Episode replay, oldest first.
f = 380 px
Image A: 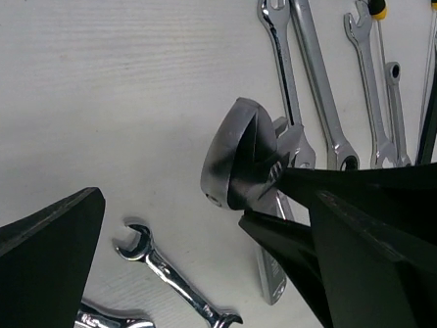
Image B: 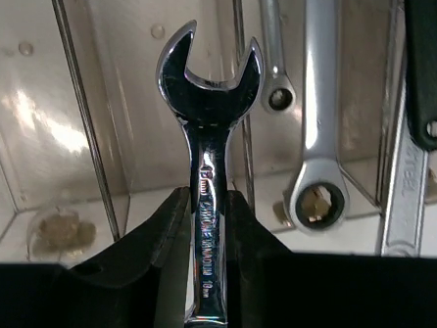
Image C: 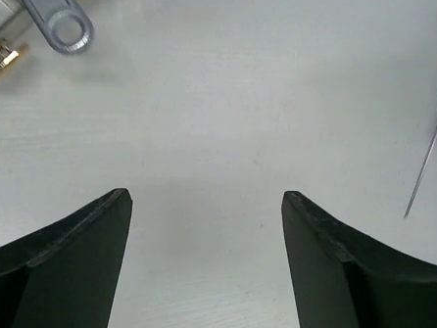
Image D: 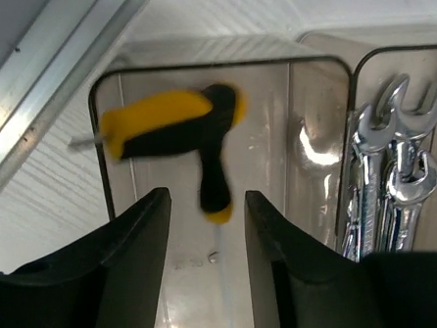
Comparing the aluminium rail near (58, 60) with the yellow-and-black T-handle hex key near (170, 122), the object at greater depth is the aluminium rail.
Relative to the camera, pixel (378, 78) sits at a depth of 0.177 m.
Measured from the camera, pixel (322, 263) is 0.077 m away.
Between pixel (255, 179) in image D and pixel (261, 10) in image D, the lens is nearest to pixel (261, 10) in image D.
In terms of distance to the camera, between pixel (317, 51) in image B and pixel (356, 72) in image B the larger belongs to pixel (356, 72) in image B.
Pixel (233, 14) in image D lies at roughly 0.157 m from the camera.
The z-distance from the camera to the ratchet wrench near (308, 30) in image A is 0.293 m.
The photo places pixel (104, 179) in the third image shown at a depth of 0.320 m.
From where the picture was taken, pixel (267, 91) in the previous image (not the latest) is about 0.353 m away.
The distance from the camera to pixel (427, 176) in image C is 0.447 m.
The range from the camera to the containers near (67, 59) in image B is 0.229 m.
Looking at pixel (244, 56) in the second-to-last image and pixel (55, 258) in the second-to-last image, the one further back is pixel (244, 56) in the second-to-last image.
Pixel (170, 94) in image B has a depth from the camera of 0.141 m.
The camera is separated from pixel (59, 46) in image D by 0.155 m.
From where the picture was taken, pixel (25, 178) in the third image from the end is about 0.258 m away.
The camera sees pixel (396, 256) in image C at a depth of 0.083 m.
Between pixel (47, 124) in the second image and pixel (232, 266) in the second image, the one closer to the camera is pixel (232, 266) in the second image.
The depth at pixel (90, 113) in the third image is 0.305 m.
